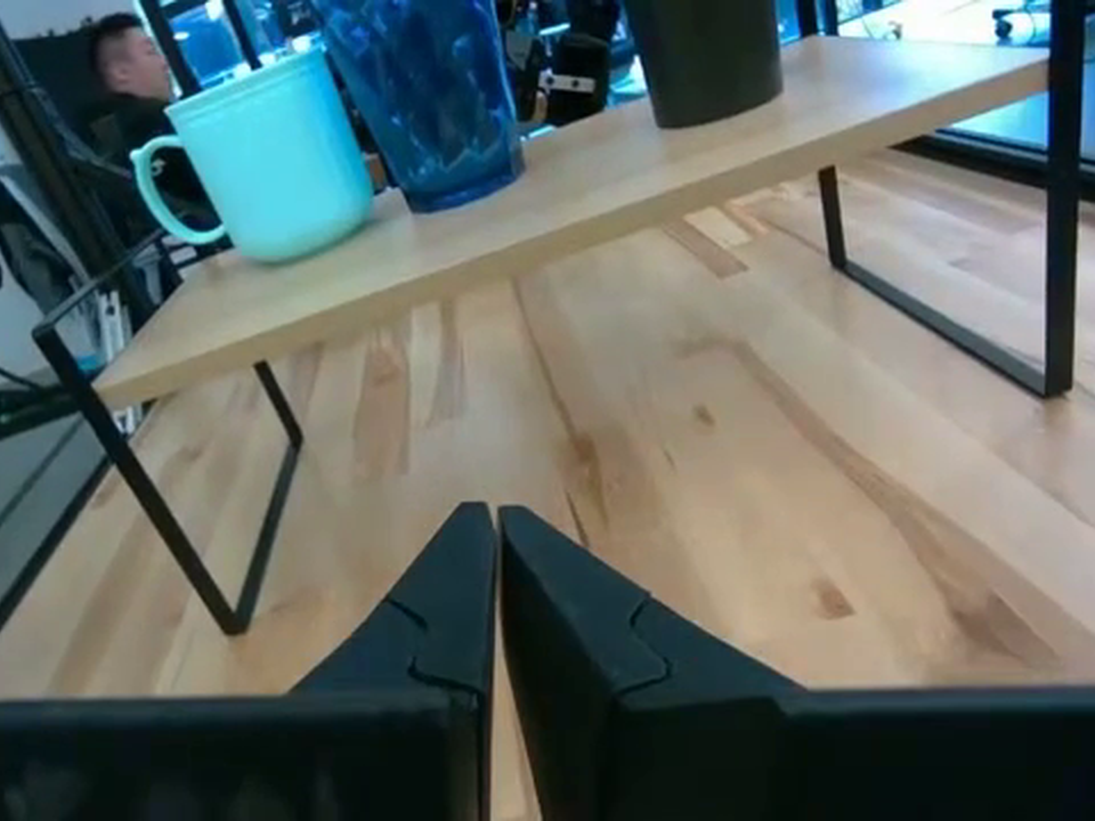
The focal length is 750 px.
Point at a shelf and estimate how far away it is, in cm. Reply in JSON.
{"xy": [628, 206], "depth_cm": 28.3}
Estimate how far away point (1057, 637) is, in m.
0.234
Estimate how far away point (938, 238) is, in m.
0.479
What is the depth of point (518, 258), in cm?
29.1
